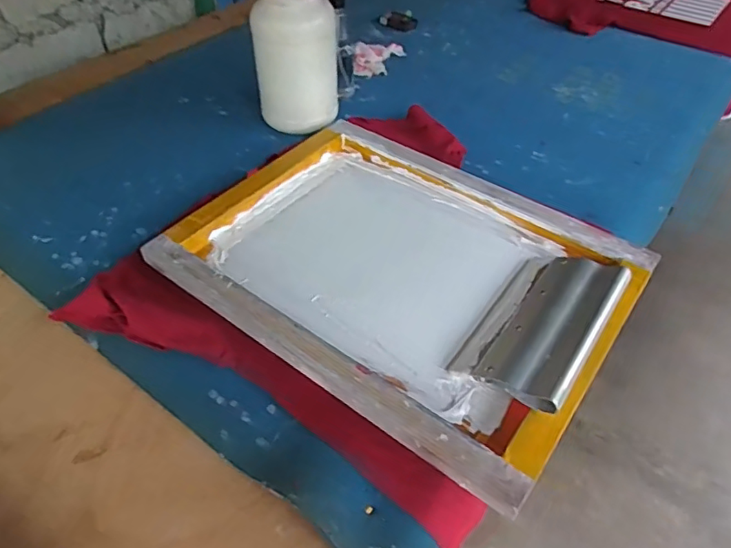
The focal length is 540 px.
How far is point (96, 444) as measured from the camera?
61.8cm

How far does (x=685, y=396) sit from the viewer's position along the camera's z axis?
65.48 inches

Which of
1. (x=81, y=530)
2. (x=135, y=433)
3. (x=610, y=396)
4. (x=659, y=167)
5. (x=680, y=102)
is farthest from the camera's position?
(x=610, y=396)

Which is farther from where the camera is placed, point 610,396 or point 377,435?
point 610,396

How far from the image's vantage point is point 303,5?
3.031 feet

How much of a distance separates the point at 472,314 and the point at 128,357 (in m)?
0.463

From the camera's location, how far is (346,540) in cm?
53.5

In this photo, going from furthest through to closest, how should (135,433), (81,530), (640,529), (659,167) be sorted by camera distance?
(640,529), (659,167), (135,433), (81,530)

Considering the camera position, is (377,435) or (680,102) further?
(680,102)

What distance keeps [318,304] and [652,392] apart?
136.0 cm

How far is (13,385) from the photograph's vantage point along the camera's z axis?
665mm

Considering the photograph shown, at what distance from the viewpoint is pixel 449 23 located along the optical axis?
1469mm

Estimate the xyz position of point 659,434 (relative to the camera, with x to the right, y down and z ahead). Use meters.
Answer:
(0.859, 0.471, 1.569)

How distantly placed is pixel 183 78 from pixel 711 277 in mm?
1979

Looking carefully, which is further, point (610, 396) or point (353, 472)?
point (610, 396)

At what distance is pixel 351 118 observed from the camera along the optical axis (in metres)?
1.091

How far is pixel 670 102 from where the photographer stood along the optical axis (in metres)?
1.191

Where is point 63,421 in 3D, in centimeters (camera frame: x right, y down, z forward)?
(-35.7, 17.5, 63.2)

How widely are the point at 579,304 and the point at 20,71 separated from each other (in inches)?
55.51

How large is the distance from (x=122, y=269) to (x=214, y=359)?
0.205 meters

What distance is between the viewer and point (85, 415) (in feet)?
2.102

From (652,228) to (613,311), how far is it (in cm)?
29.7

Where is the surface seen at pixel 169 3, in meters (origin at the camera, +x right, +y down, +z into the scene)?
(-0.569, -0.788, 1.557)
